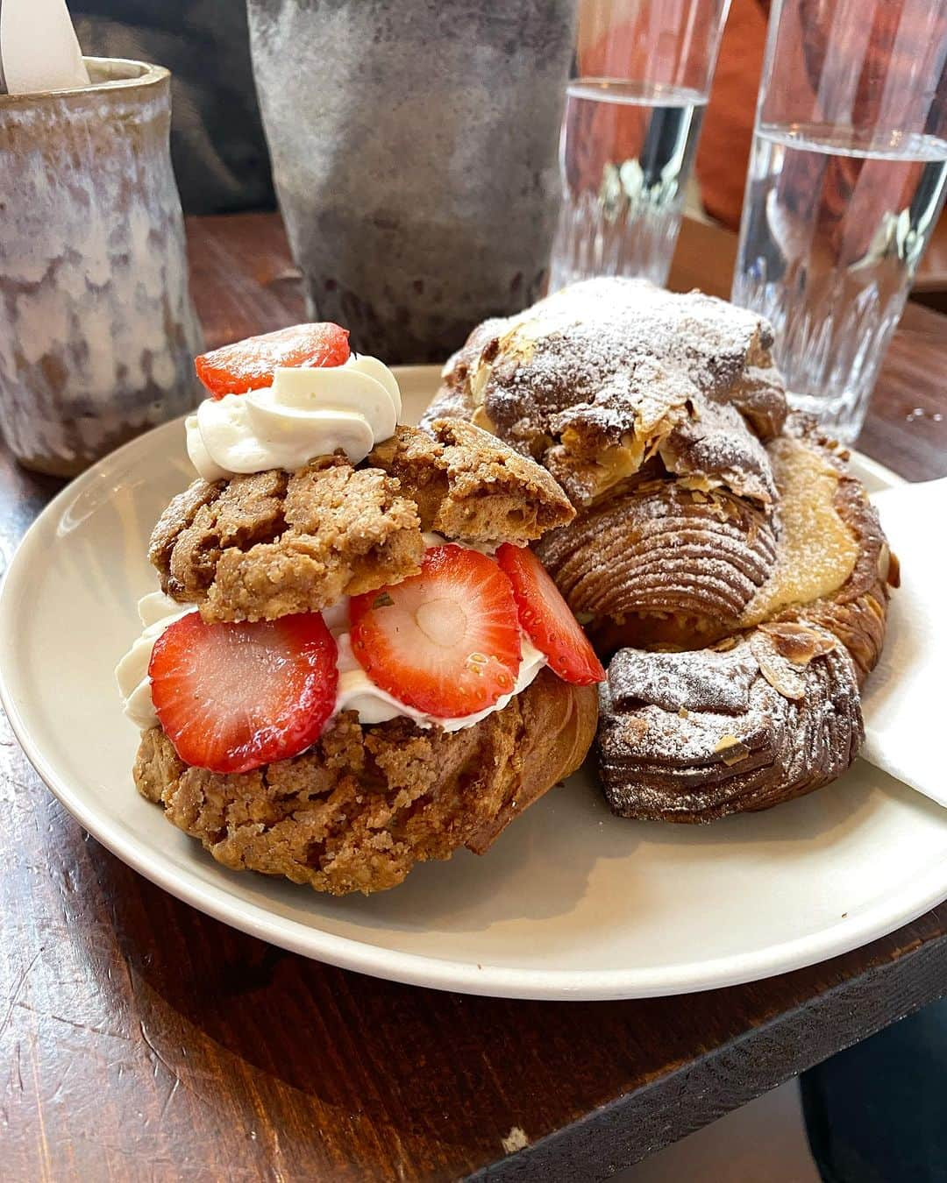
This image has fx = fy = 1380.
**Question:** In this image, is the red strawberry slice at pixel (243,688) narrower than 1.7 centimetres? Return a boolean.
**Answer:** false

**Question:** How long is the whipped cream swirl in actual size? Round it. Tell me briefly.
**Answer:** Probably 4 centimetres.

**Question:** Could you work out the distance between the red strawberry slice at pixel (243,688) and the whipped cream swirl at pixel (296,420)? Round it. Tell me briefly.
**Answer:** Best guess: 5 centimetres.

